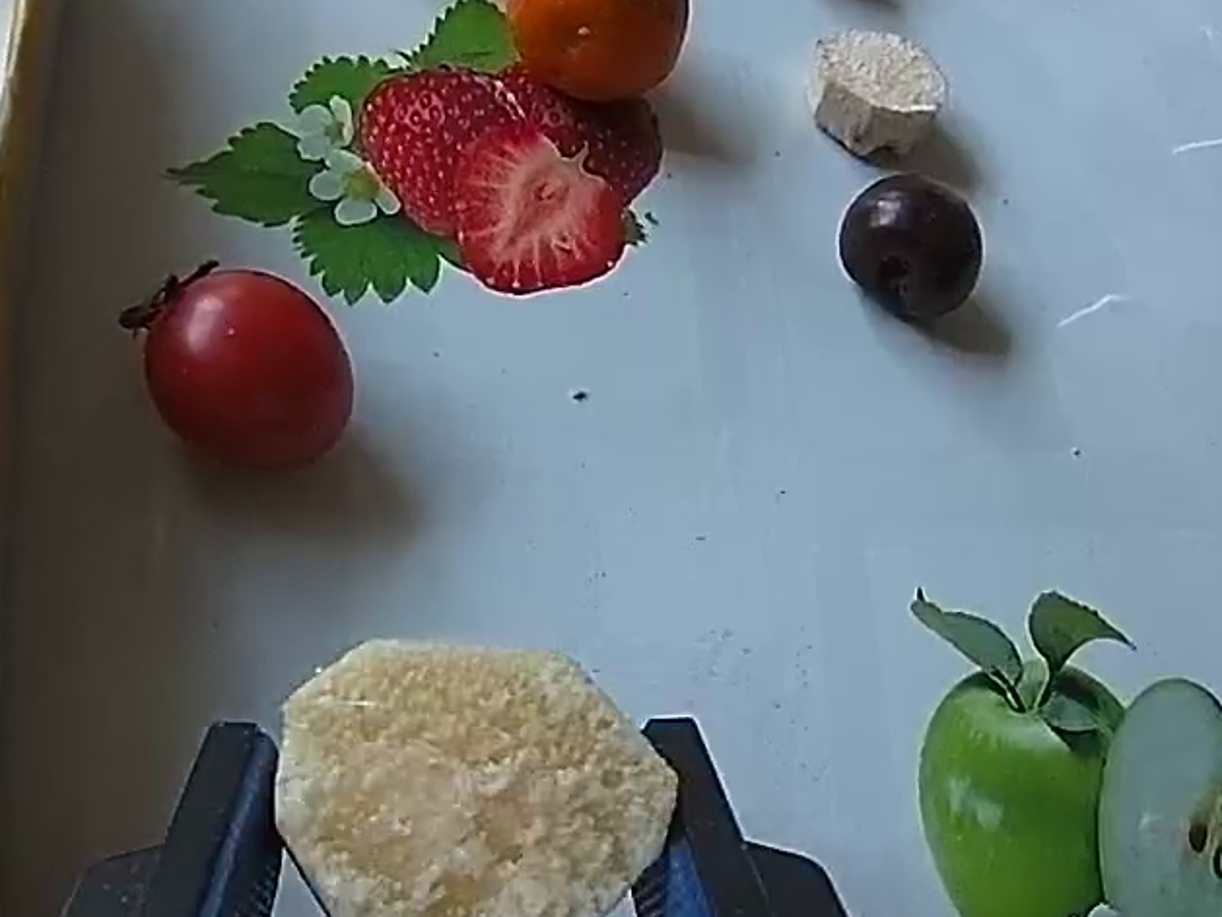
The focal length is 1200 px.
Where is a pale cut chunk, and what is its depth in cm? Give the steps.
Position in the image: (469, 799)
Opposite edges: (277, 800), (666, 830)
Size in pixels = √((666 − 277)² + (830 − 800)²) = 390 px
True size ≈ 3.4 cm
Distance from the camera = focal length × true size / size in pixels = 1200 × 3.4 / 390 = 10.5 cm
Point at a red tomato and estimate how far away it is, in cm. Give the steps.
Position in the image: (241, 360)
Opposite edges: (203, 271), (290, 466)
Size in pixels = √((290 − 203)² + (466 − 271)²) = 214 px
True size ≈ 3.3 cm
Distance from the camera = focal length × true size / size in pixels = 1200 × 3.3 / 214 = 18.5 cm
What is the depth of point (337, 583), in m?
0.19
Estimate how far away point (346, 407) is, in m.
0.19
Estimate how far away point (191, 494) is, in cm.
19.1
